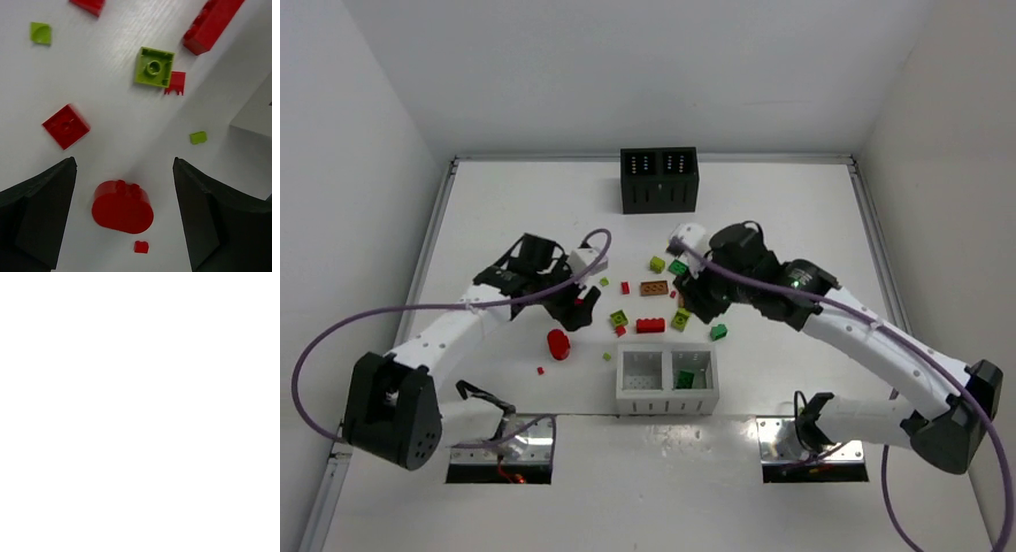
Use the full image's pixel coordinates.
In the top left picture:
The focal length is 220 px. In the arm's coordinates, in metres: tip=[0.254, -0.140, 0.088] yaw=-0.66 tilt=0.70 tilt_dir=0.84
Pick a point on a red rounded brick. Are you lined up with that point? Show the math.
Red rounded brick: pixel (121, 206)
Going straight down, the gripper lands at: (122, 139)
Offset right in the picture ≈ -0.003 m
Offset up in the picture ≈ -0.060 m
Picture right, in the arm's axes = (cos(yaw), sin(yaw)) = (cos(-0.66), sin(-0.66)) = (0.790, -0.613)
Picture up, in the arm's axes = (-sin(yaw), cos(yaw)) = (0.613, 0.790)
Move = offset right * picture right + offset up * picture up = -0.003 * (0.790, -0.613) + (-0.060) * (0.613, 0.790) = (-0.039, -0.046) m
Target = tip + move = (0.254, -0.140) + (-0.039, -0.046) = (0.215, -0.186) m
Distance to move = sqrt((-0.039)^2 + (-0.046)^2) = 0.060 m
Lined up (within 0.02 m)? 0.060 >= 0.02, so no
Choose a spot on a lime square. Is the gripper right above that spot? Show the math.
Lime square: pixel (153, 67)
Going straight down, the gripper lands at: (122, 139)
Offset right in the picture ≈ 0.030 m
Offset up in the picture ≈ 0.072 m
Picture right, in the arm's axes = (cos(yaw), sin(yaw)) = (cos(-0.66), sin(-0.66)) = (0.790, -0.613)
Picture up, in the arm's axes = (-sin(yaw), cos(yaw)) = (0.613, 0.790)
Move = offset right * picture right + offset up * picture up = 0.030 * (0.790, -0.613) + 0.072 * (0.613, 0.790) = (0.068, 0.038) m
Target = tip + move = (0.254, -0.140) + (0.068, 0.038) = (0.322, -0.102) m
Distance to move = sqrt(0.068^2 + 0.038^2) = 0.078 m
Lined up (within 0.02 m)? 0.078 >= 0.02, so no
